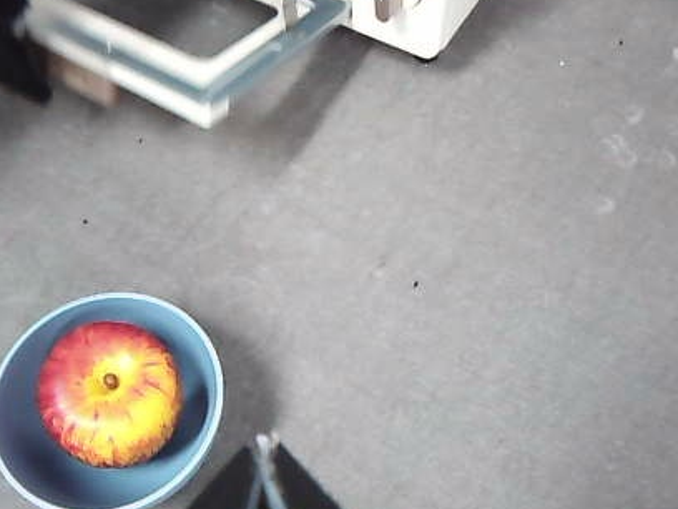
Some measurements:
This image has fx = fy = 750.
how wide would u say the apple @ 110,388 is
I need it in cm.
7.1
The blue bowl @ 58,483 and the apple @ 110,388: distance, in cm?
6.0
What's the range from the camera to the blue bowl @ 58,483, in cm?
39.1
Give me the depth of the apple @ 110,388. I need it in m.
0.378
